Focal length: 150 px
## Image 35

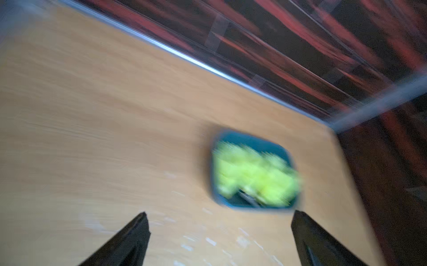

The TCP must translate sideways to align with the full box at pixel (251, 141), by 9.2cm to the right.
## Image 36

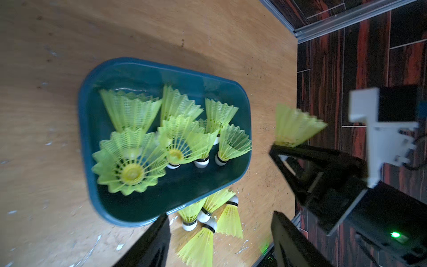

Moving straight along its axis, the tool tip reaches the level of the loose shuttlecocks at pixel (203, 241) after 10.0cm.
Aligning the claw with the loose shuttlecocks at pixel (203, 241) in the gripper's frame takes 2.4cm to the left and 19.9cm down.
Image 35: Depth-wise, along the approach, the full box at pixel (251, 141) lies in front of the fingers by 28.5cm.
